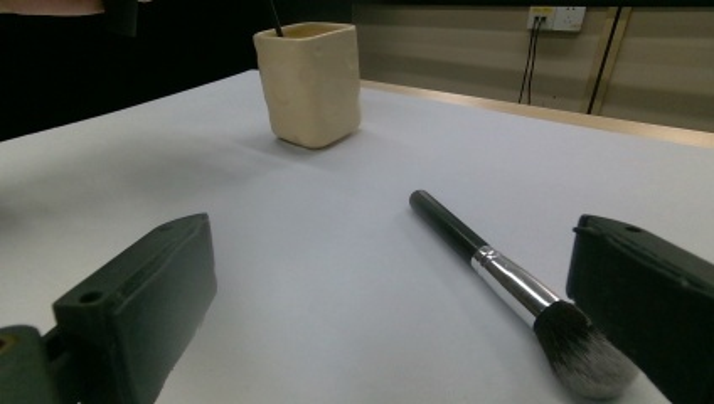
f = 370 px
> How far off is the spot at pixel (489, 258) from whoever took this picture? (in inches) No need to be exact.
Looking through the camera, the spot at pixel (489, 258) is about 8 in away.
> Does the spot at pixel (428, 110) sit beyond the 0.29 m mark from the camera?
yes
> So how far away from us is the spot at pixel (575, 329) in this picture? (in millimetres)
The spot at pixel (575, 329) sits 155 mm from the camera.
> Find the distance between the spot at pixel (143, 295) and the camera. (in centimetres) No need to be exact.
The z-distance from the camera to the spot at pixel (143, 295) is 6 cm.
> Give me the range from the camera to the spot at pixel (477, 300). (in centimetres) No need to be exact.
The distance between the lens and the spot at pixel (477, 300) is 20 cm.
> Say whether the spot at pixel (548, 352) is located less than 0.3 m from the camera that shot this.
yes
